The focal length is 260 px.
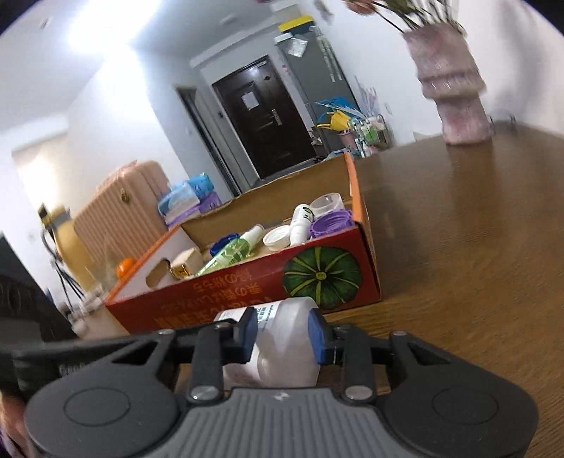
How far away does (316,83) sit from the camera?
7.906 feet

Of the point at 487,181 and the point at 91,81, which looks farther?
the point at 91,81

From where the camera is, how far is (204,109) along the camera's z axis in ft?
11.705

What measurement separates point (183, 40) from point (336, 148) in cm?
271.1

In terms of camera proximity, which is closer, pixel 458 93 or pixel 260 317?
pixel 260 317

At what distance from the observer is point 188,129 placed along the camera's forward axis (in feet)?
9.589

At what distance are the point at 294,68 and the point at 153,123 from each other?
64.25 inches

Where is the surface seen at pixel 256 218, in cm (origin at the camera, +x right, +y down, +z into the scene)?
(-4.5, -5.8, 42.1)

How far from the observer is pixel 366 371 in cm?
6.6

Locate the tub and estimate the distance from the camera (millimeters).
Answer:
(285, 338), 143 millimeters

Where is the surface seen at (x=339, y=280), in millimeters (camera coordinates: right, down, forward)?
(40, 19, 184)

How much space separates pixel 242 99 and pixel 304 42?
6.971 feet

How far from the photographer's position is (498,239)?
0.172 m

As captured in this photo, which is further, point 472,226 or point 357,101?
point 357,101

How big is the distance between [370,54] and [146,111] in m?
2.288

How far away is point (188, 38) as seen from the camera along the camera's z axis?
2.574m

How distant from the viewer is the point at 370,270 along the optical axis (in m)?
0.176

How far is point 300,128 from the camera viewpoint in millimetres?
4192

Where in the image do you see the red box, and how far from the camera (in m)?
(246, 285), 0.203 m
